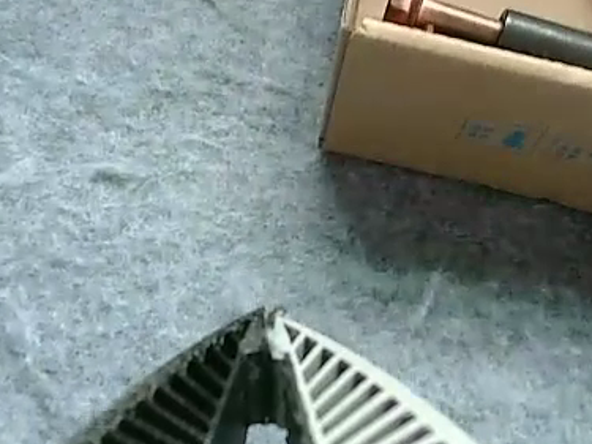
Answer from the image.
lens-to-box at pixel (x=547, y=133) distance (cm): 17.0
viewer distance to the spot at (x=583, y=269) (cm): 18.8
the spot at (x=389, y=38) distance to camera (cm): 15.5
